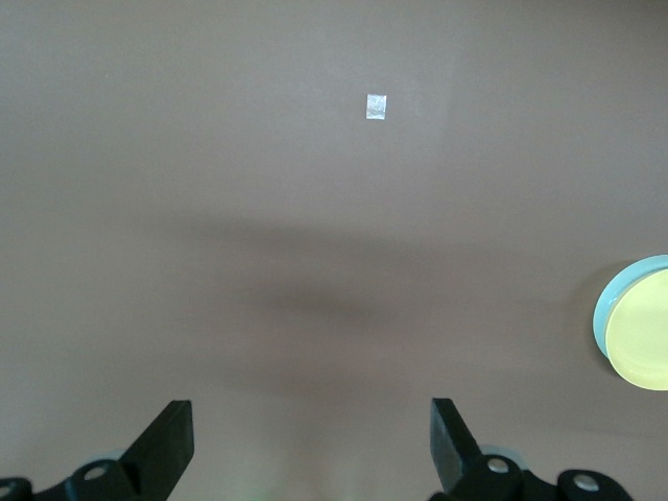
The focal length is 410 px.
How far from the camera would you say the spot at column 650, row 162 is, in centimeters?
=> 53.0 centimeters, roughly.
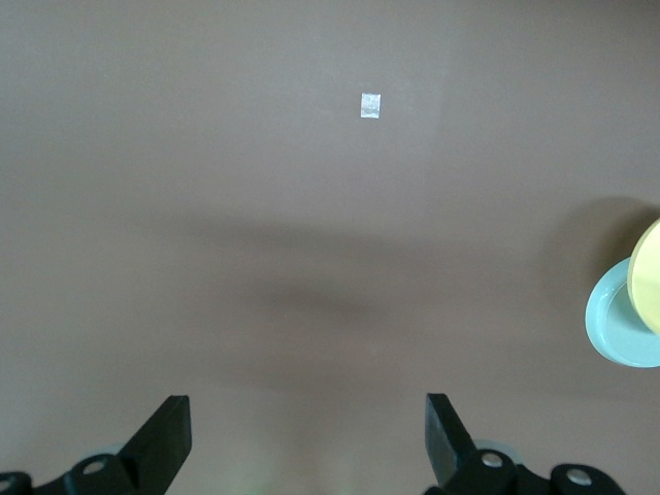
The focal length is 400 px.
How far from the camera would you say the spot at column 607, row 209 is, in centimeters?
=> 54.8 centimeters, roughly.
